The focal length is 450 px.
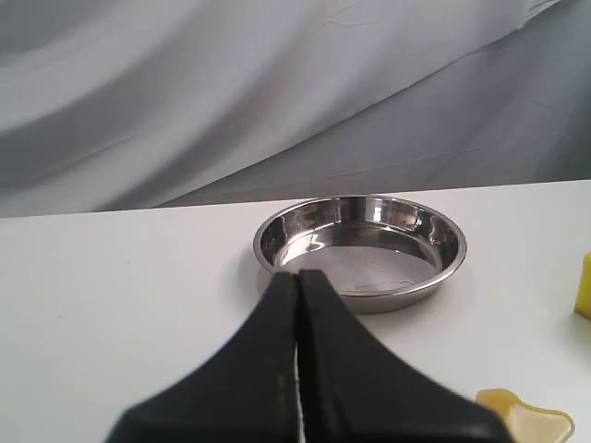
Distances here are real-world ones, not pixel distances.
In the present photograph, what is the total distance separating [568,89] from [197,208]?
88.3 centimetres

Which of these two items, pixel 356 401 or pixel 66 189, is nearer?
pixel 356 401

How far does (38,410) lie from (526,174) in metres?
1.13

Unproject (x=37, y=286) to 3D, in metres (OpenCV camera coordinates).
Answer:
(-0.292, 0.097, 0.523)

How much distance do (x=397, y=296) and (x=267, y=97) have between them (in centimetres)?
73.6

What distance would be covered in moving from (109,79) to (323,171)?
53.7cm

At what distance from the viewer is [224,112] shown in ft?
3.48

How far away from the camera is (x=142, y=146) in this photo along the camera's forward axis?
108.8 cm

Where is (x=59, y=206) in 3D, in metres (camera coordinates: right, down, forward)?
(-0.586, 0.013, 1.148)

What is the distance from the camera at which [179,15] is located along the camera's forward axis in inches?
37.89

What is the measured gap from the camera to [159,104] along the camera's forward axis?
1046mm

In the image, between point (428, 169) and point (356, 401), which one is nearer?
point (356, 401)

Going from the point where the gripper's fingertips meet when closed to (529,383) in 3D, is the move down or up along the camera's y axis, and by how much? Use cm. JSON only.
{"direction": "down", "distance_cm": 10.7}

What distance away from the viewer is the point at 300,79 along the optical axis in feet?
3.41

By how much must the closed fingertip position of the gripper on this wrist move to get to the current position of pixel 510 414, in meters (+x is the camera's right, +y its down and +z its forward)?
(0.149, 0.117, 0.201)

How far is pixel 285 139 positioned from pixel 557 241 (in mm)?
684

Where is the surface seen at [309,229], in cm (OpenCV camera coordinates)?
(2.1, 3.7, 58.6)

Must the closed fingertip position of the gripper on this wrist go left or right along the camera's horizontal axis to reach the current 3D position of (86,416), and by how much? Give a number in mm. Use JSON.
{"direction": "left", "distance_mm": 160}

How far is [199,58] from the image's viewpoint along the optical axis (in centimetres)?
100.4

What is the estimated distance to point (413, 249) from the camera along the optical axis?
0.53 meters

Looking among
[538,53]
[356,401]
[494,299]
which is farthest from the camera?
[538,53]

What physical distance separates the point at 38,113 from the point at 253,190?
1.710ft

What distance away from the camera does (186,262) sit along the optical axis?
547 mm

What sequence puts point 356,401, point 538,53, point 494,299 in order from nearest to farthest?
point 356,401
point 494,299
point 538,53

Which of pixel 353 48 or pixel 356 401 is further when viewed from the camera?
pixel 353 48

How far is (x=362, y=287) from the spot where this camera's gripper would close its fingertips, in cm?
36.8

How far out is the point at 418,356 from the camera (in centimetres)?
38.3
